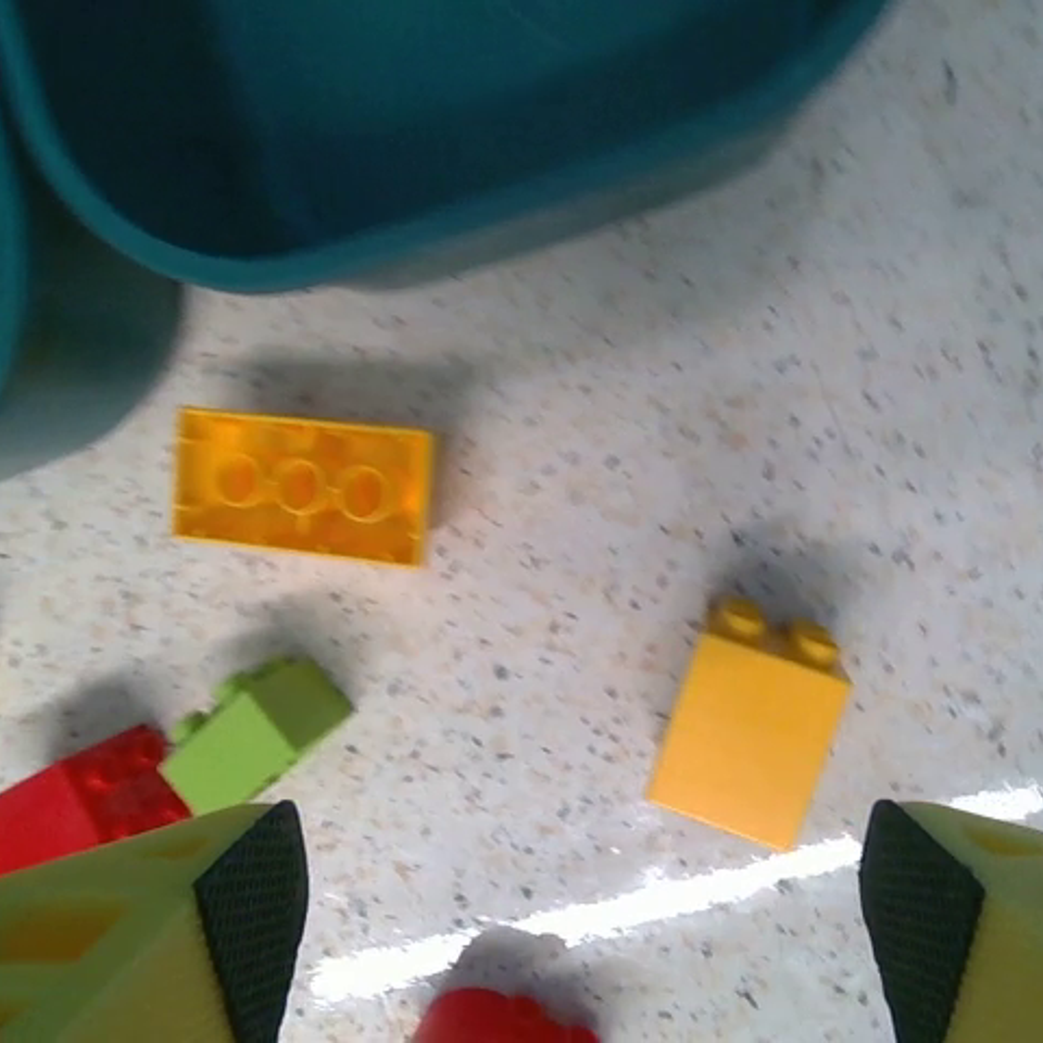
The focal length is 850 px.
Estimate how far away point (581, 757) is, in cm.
21.2
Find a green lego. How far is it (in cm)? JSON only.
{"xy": [257, 733], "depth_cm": 19.3}
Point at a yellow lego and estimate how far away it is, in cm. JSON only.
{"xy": [746, 729], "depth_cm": 17.2}
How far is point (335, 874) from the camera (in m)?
0.227
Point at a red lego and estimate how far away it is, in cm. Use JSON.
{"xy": [70, 802], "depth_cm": 20.4}
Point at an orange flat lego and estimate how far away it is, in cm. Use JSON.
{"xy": [303, 485], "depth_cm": 19.9}
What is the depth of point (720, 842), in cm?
20.7
